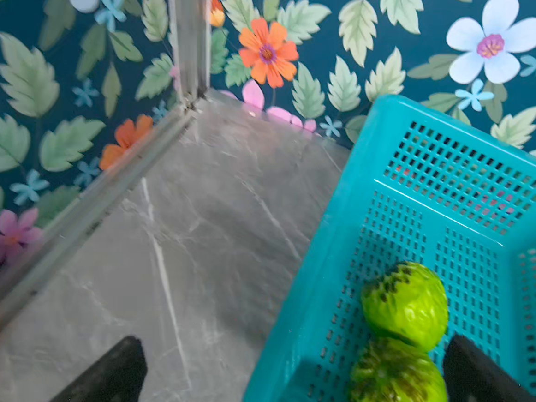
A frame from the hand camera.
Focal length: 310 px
Query: how far in front of the tool tip is the blue basket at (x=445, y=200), along the approach
Result: around 27.8 cm
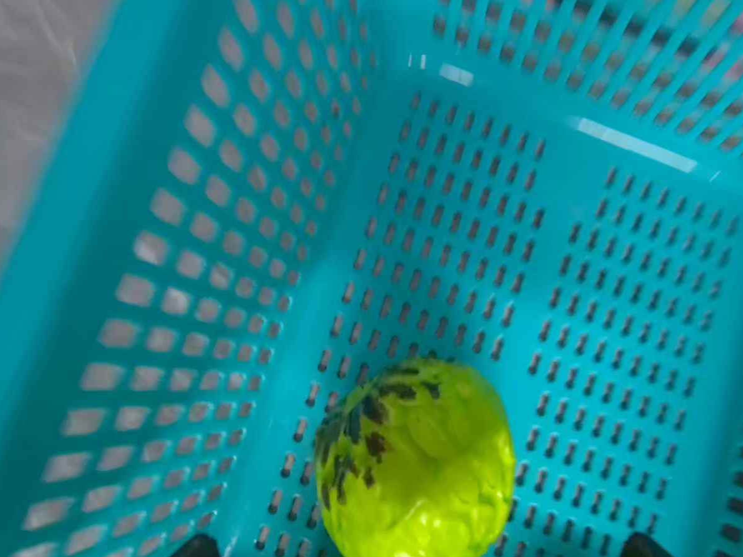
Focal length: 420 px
Query: how far in front of the tool tip is the blue basket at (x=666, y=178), along the approach
Result: around 13.9 cm
